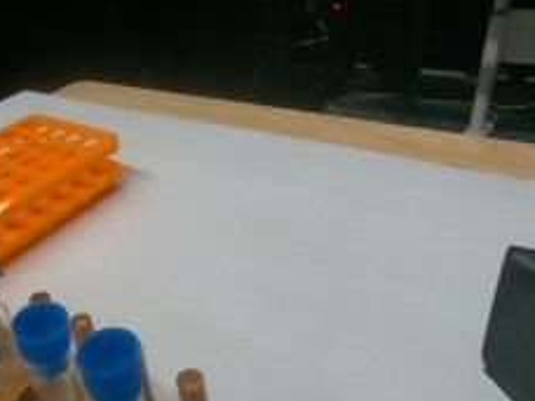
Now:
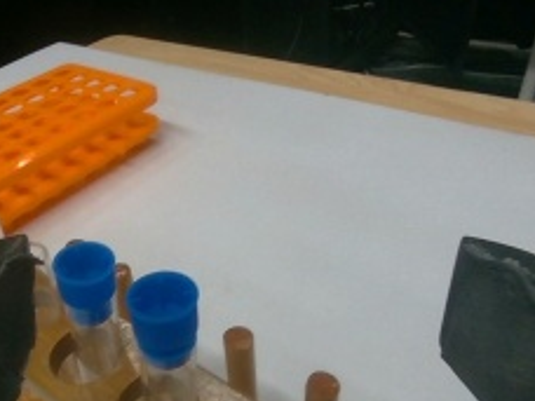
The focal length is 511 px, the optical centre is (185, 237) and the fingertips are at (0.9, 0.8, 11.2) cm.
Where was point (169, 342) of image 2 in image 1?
[116, 393]
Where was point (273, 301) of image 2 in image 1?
[232, 338]
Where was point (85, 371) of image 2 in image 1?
out of view
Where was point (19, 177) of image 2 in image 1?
out of view
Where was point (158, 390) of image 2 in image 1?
out of view
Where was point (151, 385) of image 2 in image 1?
out of view
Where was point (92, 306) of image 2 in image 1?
[49, 360]
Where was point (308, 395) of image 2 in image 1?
out of view
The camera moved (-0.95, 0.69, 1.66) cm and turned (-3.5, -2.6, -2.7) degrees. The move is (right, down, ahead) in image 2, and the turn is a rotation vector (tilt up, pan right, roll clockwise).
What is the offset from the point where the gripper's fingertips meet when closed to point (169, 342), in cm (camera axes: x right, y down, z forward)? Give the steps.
Same point in image 1: (116, 393)
Lens distortion: small
Without the rotation = (116, 393) rotated by (3.5, 2.6, 2.7) degrees = (134, 356)
Parallax in x = 134 - 169 = -35 px
Pixels from centre = 134 - 185 = -51 px
Depth = (focal length * move right - pixels from centre * move ahead) / parallax = (511 * (-0.95) - (-51) * 1.66) / (-35) = (-485.45 - (-84.66)) / (-35) = -400.79 / (-35) = 11.5 cm
Right of the camera = (x - centre x) * depth / focal length = (169 - 185) * 11.5 / 511 = -0.4 cm
Down from the camera = (y - centre y) * depth / focal length = (342 - 237) * 11.5 / 511 = 2.4 cm
Offset = (right, down, depth) - fingertips = (-0.4, 2.4, 11.5) - (0.9, 0.8, 11.2) = (-1.3, 1.6, 0.3) cm
Between the fingers? maybe
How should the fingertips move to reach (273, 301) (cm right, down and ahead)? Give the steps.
Same point in image 1: (232, 338)
Lens distortion: small
Without the rotation = (232, 338) rotated by (3.5, 2.6, 2.7) degrees = (251, 309)
Parallax in x = 251 - 273 = -22 px
Pixels from centre = 251 - 185 = 66 px
Depth = (focal length * move right - pixels from centre * move ahead) / parallax = (511 * (-0.95) - 66 * 1.66) / (-22) = (-485.45 - 109.56) / (-22) = -595.01 / (-22) = 27.0 cm
Right of the camera = (x - centre x) * depth / focal length = (273 - 185) * 27.0 / 511 = 4.6 cm
Down from the camera = (y - centre y) * depth / focal length = (301 - 237) * 27.0 / 511 = 3.4 cm
Offset = (right, down, depth) - fingertips = (4.6, 3.4, 27.0) - (0.9, 0.8, 11.2) = (3.7, 2.6, 15.8) cm
Between the fingers? no
